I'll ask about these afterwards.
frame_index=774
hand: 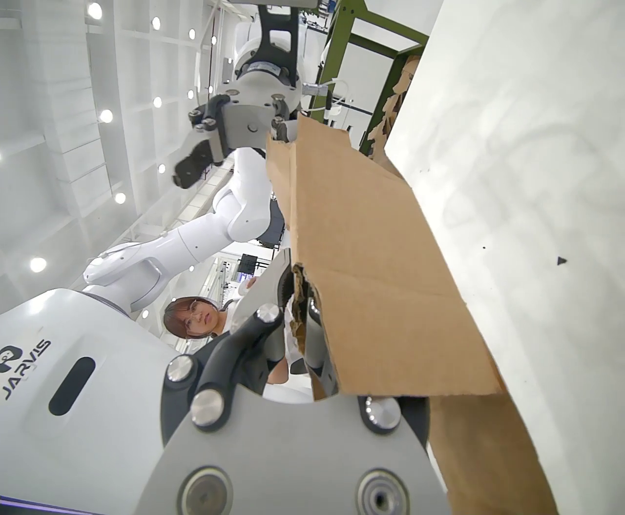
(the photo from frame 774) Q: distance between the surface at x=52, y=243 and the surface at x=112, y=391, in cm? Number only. 473.7
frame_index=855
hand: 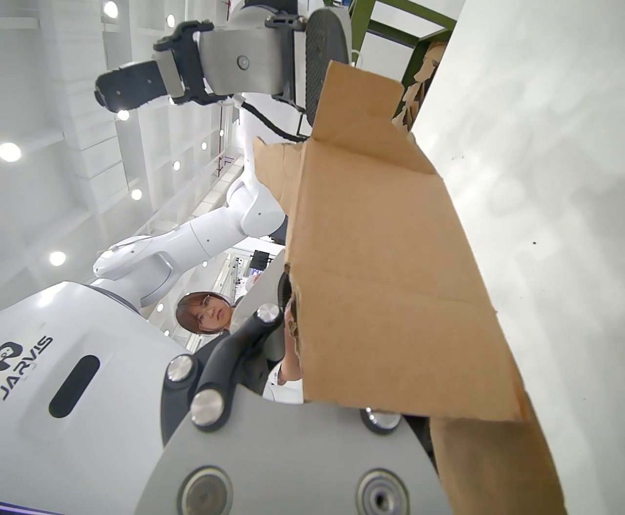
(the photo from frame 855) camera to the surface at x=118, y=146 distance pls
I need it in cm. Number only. 394.9
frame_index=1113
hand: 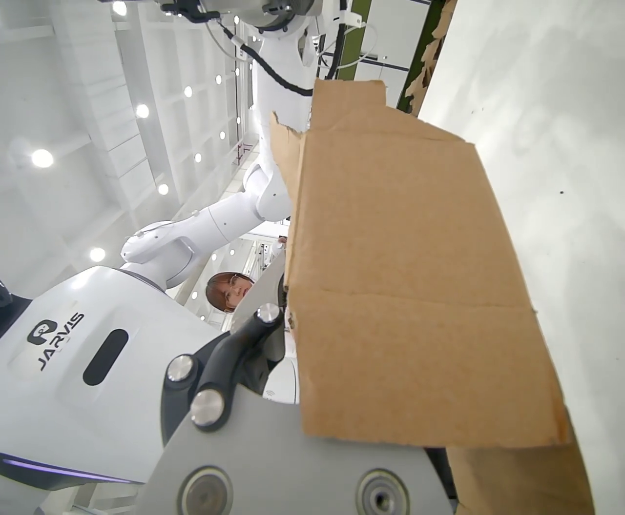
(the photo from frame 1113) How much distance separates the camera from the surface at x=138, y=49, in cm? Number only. 349.0
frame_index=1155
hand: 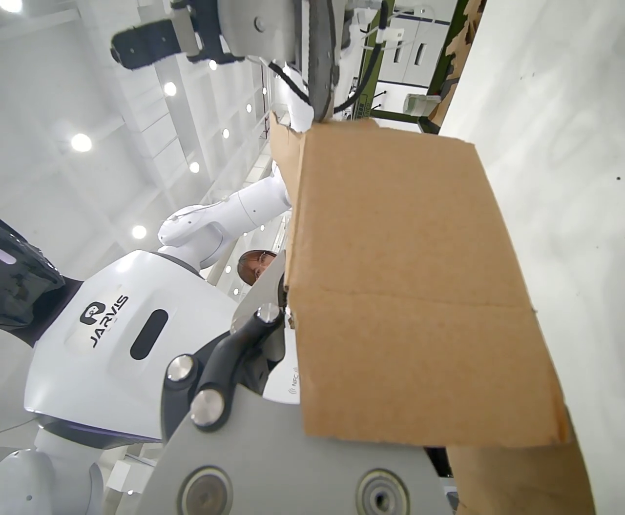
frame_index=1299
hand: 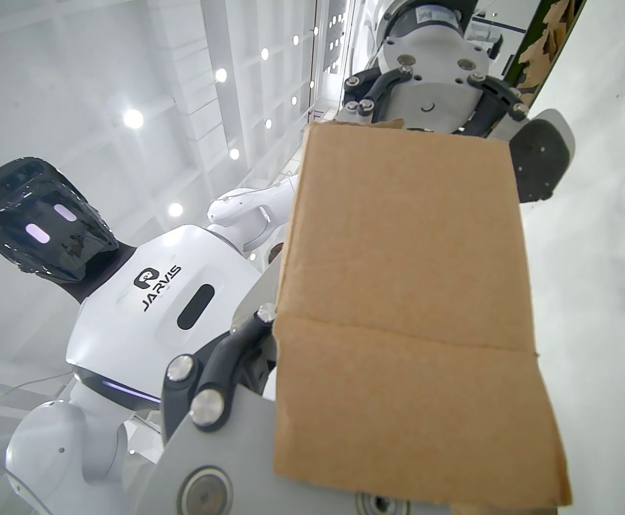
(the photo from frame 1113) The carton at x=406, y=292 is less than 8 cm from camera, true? yes
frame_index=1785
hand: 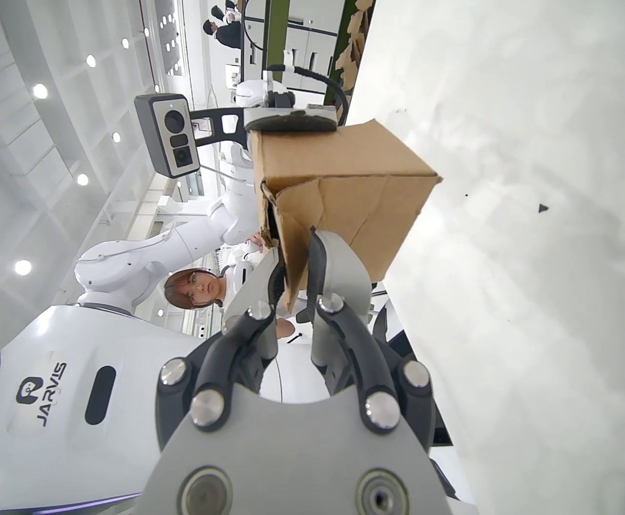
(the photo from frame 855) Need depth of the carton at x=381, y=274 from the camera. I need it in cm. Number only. 6.9
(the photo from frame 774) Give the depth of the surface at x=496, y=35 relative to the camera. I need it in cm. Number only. 26.7
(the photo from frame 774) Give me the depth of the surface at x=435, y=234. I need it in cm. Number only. 34.2
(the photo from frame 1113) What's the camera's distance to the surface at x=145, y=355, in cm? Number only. 29.6
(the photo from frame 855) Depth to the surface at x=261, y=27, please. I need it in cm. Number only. 14.1
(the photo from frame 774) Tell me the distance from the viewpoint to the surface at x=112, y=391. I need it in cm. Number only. 28.0
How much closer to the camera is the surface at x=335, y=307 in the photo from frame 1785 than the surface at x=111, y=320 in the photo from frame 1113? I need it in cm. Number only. 21.1
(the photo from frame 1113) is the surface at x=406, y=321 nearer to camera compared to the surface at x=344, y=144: yes
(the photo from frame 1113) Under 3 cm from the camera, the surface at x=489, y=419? no
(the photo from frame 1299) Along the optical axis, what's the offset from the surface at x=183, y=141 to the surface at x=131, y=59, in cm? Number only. -119.7
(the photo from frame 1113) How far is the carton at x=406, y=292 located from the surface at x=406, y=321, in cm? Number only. 0.8
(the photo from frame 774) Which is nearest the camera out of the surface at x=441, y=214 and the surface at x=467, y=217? surface at x=467, y=217
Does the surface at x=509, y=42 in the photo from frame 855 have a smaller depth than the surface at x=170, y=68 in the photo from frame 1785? yes
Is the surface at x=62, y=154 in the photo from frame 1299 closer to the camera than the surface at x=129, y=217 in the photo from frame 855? yes
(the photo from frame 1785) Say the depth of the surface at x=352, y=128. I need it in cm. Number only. 14.9
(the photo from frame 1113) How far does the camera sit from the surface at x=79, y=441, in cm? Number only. 22.6
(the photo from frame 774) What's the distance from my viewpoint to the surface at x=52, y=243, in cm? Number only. 333.8
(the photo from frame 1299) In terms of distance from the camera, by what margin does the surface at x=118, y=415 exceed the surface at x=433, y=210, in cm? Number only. 23.3
